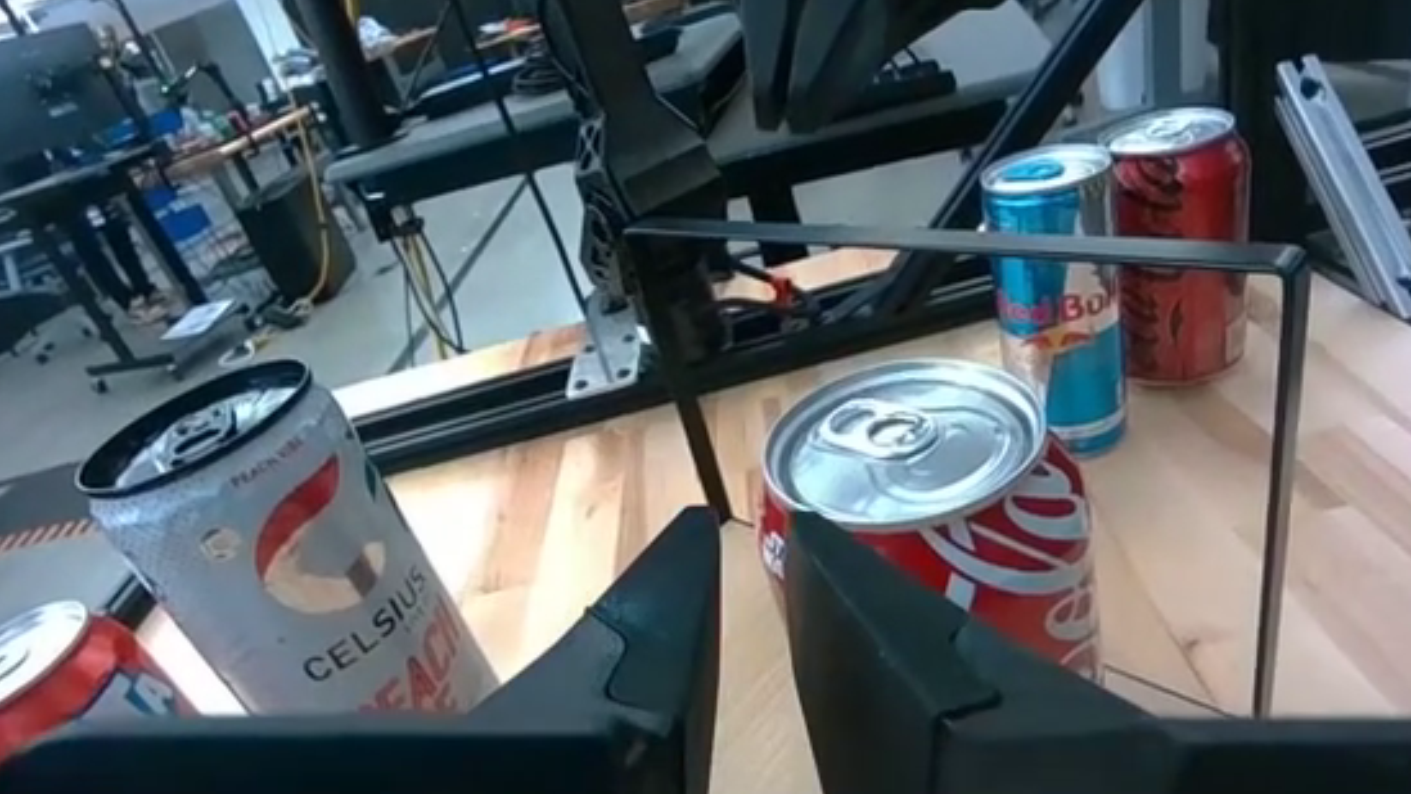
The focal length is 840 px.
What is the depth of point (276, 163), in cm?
464.6
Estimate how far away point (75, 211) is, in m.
3.626
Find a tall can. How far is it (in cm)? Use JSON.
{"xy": [248, 517], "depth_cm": 17.6}
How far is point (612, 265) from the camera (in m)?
0.508
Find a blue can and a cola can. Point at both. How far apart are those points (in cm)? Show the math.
Blue can: at (1047, 199), depth: about 33.5 cm
Cola can: at (916, 453), depth: about 15.6 cm
Gap in the image plane: about 13.9 cm
Depth gap = 33.5 - 15.6 = 17.9 cm
Distance = sqrt(gap in the image plane^2 + depth gap^2) = sqrt(13.9^2 + 17.9^2) = 22.7 cm
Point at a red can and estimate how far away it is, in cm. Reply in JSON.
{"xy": [60, 669], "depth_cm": 27.3}
